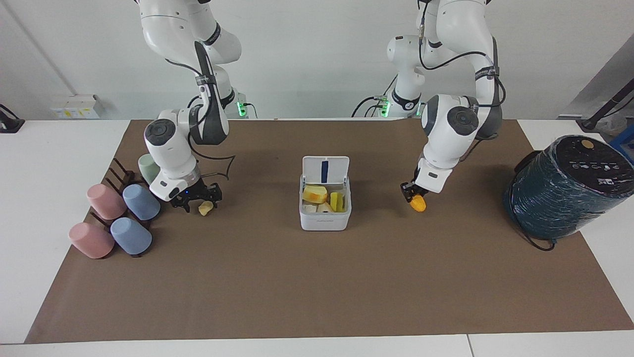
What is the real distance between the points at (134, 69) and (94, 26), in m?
0.26
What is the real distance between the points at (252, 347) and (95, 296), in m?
0.46
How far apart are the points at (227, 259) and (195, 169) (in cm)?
28.3
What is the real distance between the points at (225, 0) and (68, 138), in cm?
91.2
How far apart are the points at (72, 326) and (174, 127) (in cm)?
58.6
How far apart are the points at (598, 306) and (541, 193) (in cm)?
34.7
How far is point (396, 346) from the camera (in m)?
0.77
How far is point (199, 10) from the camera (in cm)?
93.7
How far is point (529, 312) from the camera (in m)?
0.83
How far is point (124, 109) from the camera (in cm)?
193.7
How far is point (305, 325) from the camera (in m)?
0.80
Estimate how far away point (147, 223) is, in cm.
93.9
